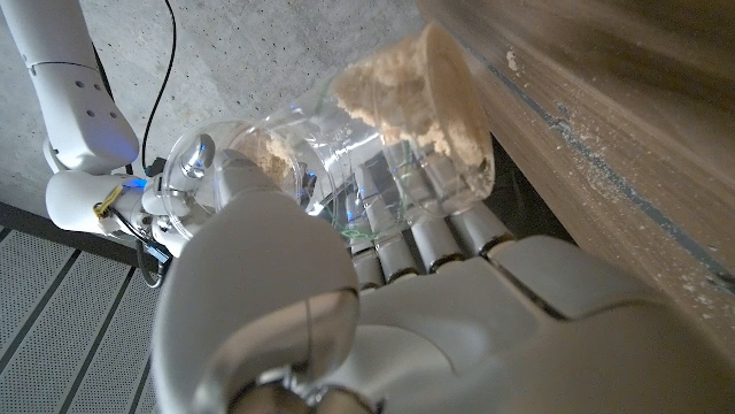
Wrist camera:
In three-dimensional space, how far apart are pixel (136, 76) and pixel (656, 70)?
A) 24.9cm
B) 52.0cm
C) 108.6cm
C

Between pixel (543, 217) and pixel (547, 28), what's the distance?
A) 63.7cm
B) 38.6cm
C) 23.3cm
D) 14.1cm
B

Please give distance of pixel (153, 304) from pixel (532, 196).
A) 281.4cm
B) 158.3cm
B

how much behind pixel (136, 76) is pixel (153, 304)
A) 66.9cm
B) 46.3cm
B

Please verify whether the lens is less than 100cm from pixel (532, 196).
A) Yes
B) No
A

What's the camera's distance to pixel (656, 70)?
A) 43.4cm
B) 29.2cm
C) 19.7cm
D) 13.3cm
D

